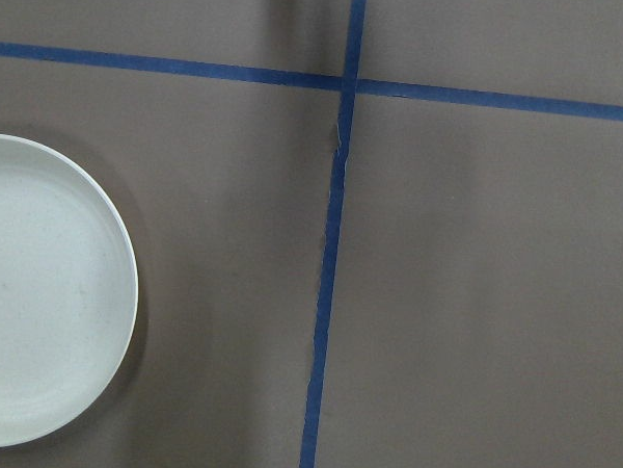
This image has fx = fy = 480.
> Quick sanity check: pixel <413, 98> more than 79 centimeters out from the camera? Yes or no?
No.
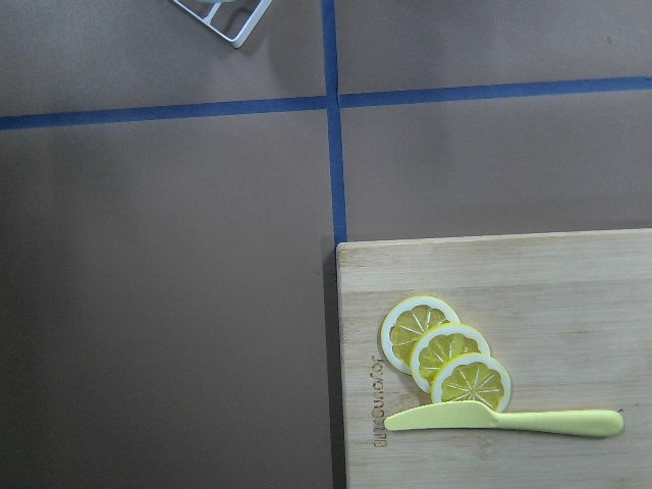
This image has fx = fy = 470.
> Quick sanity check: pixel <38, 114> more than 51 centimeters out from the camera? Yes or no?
No.
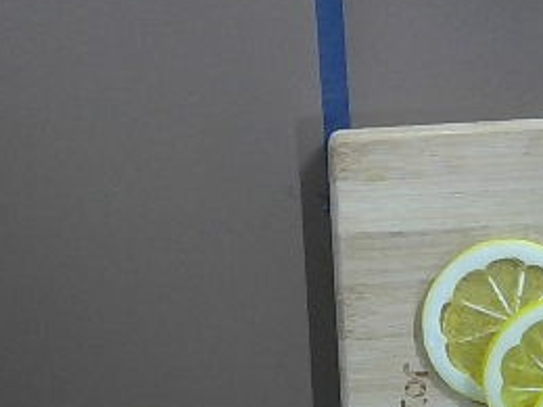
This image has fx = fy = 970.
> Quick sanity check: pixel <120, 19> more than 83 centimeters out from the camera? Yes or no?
No.
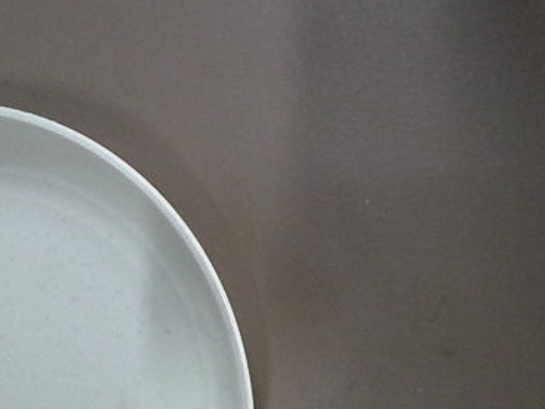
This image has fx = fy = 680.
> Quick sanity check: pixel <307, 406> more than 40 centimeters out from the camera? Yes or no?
No.
